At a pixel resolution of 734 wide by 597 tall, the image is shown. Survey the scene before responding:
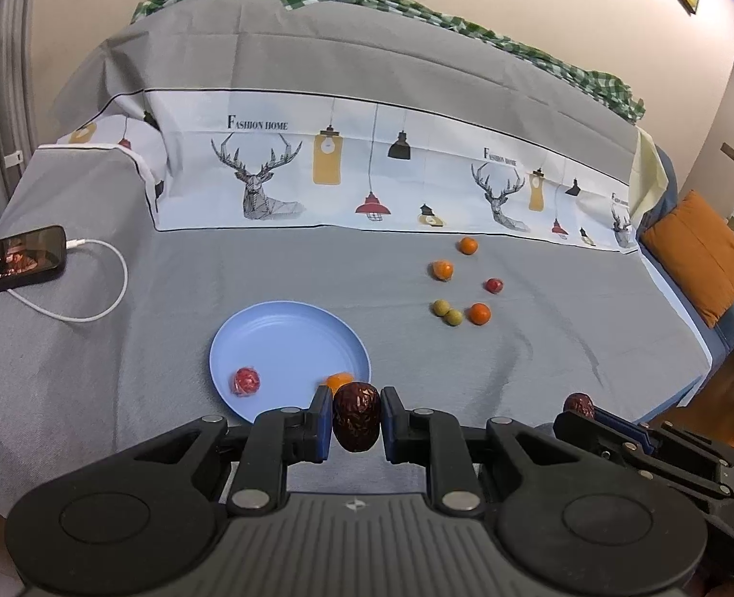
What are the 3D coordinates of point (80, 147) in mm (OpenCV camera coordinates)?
(-445, -240, 387)

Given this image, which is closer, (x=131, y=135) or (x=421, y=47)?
(x=131, y=135)

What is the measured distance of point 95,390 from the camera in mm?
271

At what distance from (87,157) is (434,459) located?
580mm

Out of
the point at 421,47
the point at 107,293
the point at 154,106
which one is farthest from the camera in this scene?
the point at 421,47

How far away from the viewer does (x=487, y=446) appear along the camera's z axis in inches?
3.48

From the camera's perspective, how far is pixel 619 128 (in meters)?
0.92

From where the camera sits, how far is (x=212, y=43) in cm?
52.6

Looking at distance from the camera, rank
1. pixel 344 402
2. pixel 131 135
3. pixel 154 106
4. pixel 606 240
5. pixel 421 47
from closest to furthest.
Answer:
1. pixel 344 402
2. pixel 131 135
3. pixel 154 106
4. pixel 421 47
5. pixel 606 240

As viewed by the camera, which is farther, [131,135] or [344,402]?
[131,135]

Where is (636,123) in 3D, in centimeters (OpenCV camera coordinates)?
(103.0, -67.3, 95.2)

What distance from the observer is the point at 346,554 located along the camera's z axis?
45 mm

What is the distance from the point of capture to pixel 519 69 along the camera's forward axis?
2.434ft

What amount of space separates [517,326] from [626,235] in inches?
34.46

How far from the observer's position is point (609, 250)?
1017 mm

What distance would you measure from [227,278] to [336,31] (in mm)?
555

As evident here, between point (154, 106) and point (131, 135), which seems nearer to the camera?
point (131, 135)

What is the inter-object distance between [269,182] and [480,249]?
0.48m

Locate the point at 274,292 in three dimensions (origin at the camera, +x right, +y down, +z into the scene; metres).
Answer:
(-0.140, -0.010, 0.531)

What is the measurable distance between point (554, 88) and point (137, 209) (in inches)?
41.57

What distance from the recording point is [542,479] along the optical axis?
6.1 centimetres

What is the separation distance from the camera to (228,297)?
0.50m

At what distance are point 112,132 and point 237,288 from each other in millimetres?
386
